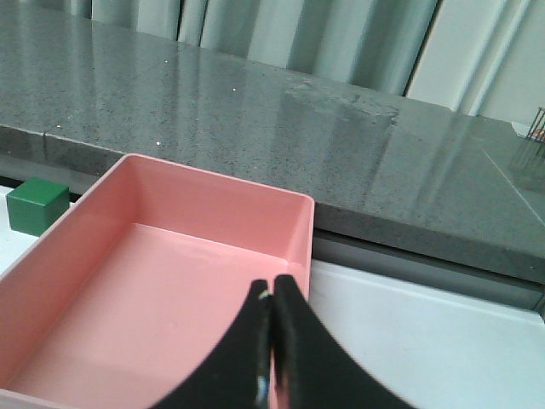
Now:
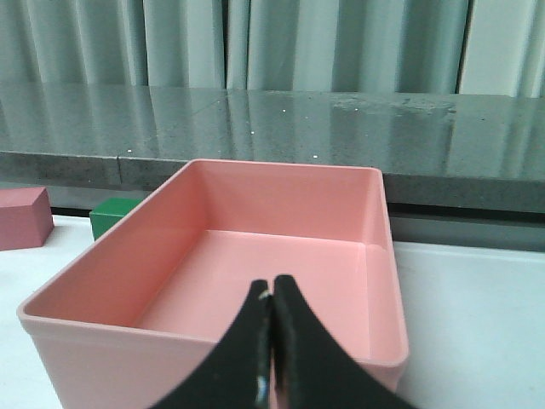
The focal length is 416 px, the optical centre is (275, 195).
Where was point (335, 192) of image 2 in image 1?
[267, 212]
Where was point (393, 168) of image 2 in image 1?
[326, 196]
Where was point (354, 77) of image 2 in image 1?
[313, 54]
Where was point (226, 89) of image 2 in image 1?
[178, 41]
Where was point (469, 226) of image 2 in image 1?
[383, 258]
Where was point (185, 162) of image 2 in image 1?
[119, 154]
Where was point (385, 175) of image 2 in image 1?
[317, 203]
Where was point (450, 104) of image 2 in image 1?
[395, 111]
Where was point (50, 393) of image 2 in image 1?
out of view
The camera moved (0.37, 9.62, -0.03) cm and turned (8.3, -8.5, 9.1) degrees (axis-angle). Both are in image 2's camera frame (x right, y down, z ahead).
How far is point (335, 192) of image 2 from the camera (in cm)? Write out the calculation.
Match in image 1: (267, 212)
Lens distortion: small
Without the rotation = (267, 212) rotated by (-8.3, 8.5, -9.1) degrees = (337, 270)
Disparity in y = 270 − 192 = 78 px
Pixels from centre = 270 − 195 = 75 px
Depth = (focal length × move down − pixels from centre × move ahead) / disparity = (416 × 9.62 − 75 × (-0.03)) / 78 = (4001.92 − (-2.25)) / 78 = 4004.17 / 78 = 51.3 cm
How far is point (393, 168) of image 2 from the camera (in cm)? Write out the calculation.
Match in image 1: (326, 196)
Lens distortion: small
Without the rotation = (326, 196) rotated by (-8.3, 8.5, -9.1) degrees = (395, 244)
Disparity in y = 244 − 168 = 76 px
Pixels from centre = 244 − 195 = 49 px
Depth = (focal length × move down − pixels from centre × move ahead) / disparity = (416 × 9.62 − 49 × (-0.03)) / 76 = (4001.92 − (-1.47)) / 76 = 4003.39 / 76 = 52.7 cm
